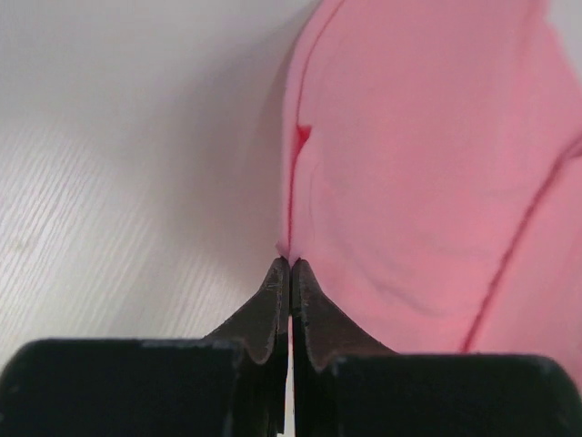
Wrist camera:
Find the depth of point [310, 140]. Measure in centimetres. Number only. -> 30
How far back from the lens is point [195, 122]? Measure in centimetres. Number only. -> 27
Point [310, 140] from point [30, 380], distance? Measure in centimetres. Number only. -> 28
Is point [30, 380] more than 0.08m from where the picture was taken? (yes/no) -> no
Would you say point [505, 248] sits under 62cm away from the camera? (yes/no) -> yes
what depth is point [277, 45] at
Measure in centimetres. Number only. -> 28
